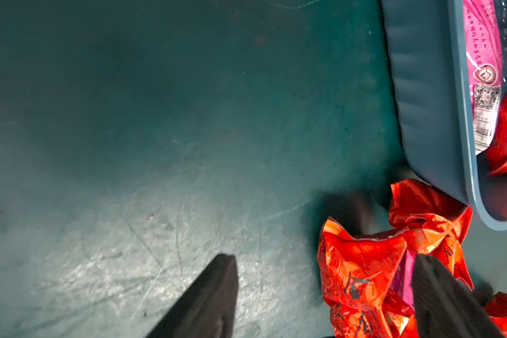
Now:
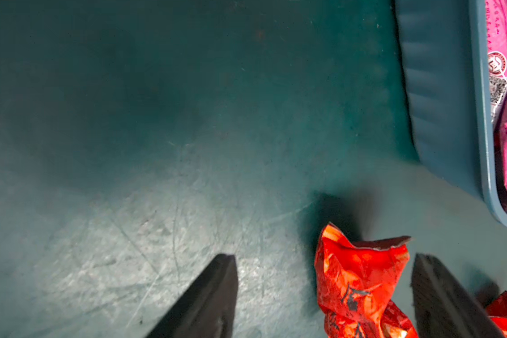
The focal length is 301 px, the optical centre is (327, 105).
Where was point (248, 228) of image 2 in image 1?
[247, 224]
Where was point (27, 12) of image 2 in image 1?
[47, 19]
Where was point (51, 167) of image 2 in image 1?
[64, 163]
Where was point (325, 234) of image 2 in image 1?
[326, 228]
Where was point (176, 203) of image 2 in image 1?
[179, 199]
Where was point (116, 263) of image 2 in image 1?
[122, 255]
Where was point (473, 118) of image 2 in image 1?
[458, 118]
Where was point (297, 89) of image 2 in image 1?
[294, 92]
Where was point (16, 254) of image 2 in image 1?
[30, 246]
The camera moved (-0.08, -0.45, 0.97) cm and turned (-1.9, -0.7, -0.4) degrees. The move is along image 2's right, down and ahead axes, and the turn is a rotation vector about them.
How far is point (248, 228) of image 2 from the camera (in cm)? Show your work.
Match in image 1: (247, 224)
Lens distortion: small, but non-square pixels can throw off triangulation
Depth by eye ~ 15.4 cm
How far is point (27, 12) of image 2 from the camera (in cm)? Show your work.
Match in image 1: (47, 19)
Lens distortion: small, but non-square pixels can throw off triangulation
Depth by eye ~ 10.0 cm
